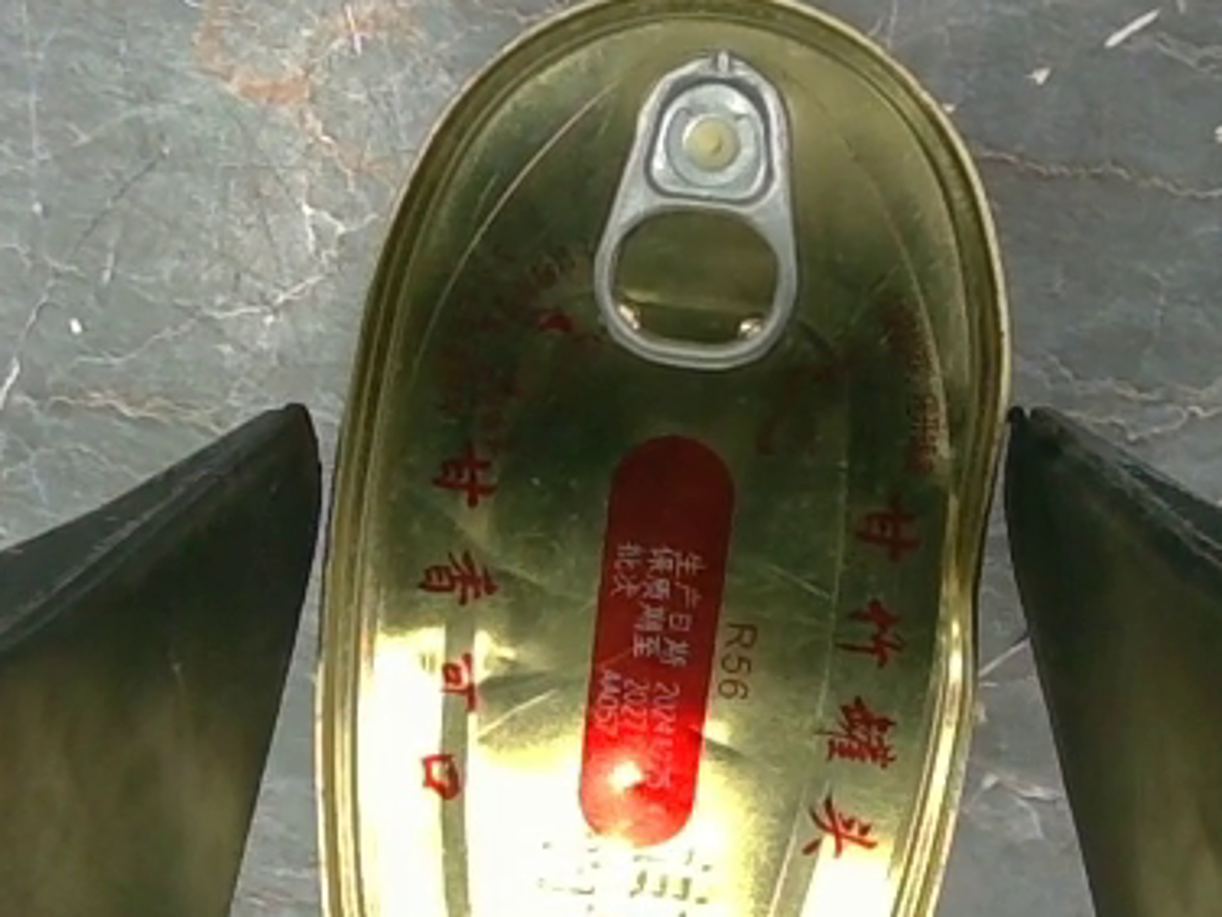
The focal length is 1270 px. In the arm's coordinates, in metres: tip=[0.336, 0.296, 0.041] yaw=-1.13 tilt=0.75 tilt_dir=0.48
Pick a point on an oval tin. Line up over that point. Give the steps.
Oval tin: at (648, 638)
Going straight down, the gripper lands at: (656, 452)
Gap right in the image ≈ 0.000 m
Gap up in the image ≈ -0.016 m
Image right, in the arm's axes = (cos(yaw), sin(yaw)) = (cos(-1.13), sin(-1.13)) = (0.427, -0.904)
Image up, in the arm's axes = (-sin(yaw), cos(yaw)) = (0.904, 0.427)
Move = gap right · image right + gap up · image up = 0.000 · (0.427, -0.904) + (-0.016) · (0.904, 0.427) = (-0.014, -0.007) m
New position = tip + move = (0.336, 0.296) + (-0.014, -0.007) = (0.322, 0.289) m
Distance to move = √((-0.014)² + (-0.007)²) = 0.016 m
Lined up before moving (within 0.02 m)? 0.016 < 0.02, so yes
